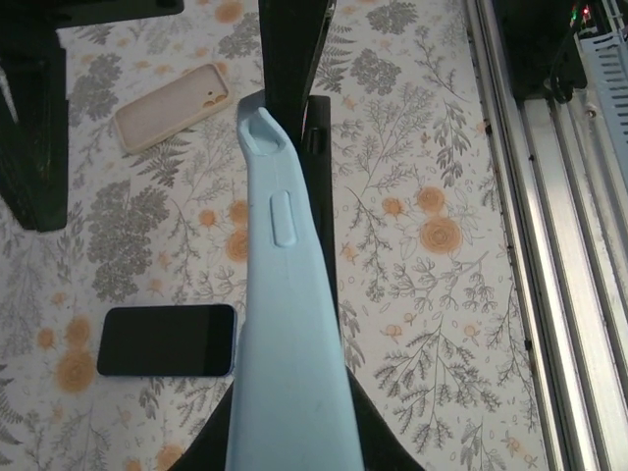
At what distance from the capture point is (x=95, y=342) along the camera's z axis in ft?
1.432

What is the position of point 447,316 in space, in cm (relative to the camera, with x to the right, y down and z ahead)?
(12.4, 7.5, 40.4)

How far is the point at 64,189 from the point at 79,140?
18.56 inches

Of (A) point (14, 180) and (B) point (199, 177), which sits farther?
(B) point (199, 177)

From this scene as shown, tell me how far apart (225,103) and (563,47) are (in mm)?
389

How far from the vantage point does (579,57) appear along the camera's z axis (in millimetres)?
474

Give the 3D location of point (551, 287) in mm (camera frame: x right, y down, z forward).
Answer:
(216, 48, 401)

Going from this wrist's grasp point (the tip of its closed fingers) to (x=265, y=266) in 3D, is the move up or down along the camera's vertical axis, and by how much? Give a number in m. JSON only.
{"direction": "up", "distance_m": 0.029}

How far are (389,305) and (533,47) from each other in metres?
0.333

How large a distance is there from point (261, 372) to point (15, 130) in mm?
116

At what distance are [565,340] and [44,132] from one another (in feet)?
1.362

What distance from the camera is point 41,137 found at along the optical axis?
0.459 feet

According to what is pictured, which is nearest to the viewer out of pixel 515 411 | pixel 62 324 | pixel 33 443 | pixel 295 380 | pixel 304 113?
pixel 295 380

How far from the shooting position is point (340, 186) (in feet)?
1.535

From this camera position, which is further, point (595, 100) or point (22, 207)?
point (595, 100)

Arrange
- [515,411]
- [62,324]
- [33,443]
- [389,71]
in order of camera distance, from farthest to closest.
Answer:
[389,71]
[62,324]
[33,443]
[515,411]

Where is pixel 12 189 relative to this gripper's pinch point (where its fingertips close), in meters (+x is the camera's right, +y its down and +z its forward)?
(-0.087, -0.048, 0.027)

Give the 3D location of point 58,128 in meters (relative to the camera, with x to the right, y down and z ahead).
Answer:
(-0.092, -0.039, 0.146)

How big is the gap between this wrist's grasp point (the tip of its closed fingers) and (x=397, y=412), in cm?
31.8

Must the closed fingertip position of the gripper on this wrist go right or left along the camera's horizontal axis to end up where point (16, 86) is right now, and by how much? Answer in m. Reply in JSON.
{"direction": "left", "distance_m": 0.102}

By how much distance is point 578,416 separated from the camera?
14.21 inches

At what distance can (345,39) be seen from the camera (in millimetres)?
544

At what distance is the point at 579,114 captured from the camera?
18.07 inches

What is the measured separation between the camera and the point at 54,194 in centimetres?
13.8

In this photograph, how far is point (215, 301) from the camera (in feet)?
1.435

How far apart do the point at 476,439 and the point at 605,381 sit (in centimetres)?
11.7

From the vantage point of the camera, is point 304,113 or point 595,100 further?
point 595,100
